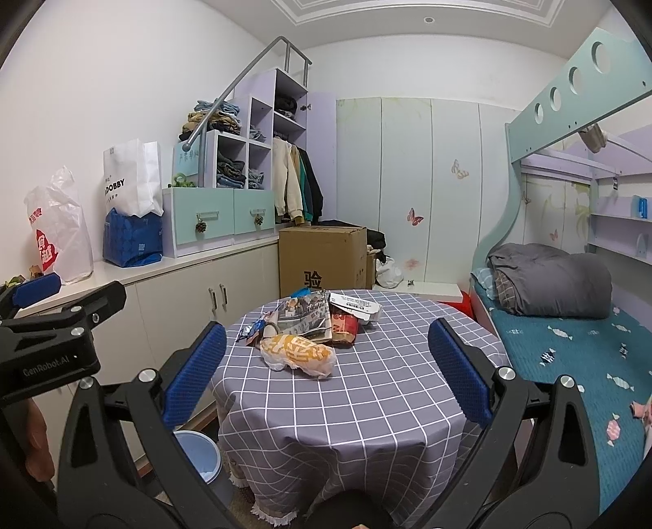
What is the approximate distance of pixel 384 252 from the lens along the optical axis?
1.939 meters

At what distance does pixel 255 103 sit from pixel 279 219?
2.581ft

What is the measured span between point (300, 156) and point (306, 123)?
0.429 meters

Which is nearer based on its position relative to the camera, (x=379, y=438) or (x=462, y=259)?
(x=379, y=438)

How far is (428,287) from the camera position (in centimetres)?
173.2

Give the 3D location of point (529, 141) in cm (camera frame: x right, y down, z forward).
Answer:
(122.2, -66.0, 103.9)

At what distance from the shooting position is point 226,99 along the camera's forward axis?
1.358 metres

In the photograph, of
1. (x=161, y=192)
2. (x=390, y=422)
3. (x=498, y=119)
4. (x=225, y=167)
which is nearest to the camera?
(x=390, y=422)

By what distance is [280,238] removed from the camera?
4.674ft

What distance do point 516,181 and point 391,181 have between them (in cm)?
101.5

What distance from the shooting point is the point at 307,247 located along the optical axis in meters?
1.376

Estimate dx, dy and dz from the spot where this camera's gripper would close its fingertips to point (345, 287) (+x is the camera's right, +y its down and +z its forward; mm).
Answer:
(99, 161, 1215)

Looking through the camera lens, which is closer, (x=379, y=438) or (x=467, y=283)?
(x=379, y=438)

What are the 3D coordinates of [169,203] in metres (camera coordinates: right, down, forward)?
(-0.648, -0.193, 0.876)

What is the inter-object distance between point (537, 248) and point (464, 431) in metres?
1.707

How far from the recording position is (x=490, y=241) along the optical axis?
5.277 feet

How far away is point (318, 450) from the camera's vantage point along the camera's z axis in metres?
0.232

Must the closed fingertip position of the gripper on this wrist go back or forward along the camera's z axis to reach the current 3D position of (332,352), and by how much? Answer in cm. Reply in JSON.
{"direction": "forward", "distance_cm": 22.7}

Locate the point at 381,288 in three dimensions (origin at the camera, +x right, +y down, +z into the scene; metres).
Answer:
(0.380, 0.265, 1.718)

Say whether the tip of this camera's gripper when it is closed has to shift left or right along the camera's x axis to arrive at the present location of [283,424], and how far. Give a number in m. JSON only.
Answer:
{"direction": "left", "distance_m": 0.056}

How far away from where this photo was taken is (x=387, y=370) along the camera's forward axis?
37.1 cm

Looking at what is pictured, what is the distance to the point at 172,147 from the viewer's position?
45.31 inches

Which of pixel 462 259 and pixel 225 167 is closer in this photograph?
pixel 225 167

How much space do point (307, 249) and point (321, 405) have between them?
3.635ft

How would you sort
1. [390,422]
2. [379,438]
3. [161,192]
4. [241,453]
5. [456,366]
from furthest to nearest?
[161,192] > [241,453] > [390,422] > [379,438] > [456,366]

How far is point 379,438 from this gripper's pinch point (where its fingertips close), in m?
0.224

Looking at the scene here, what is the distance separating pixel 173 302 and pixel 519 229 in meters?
2.201
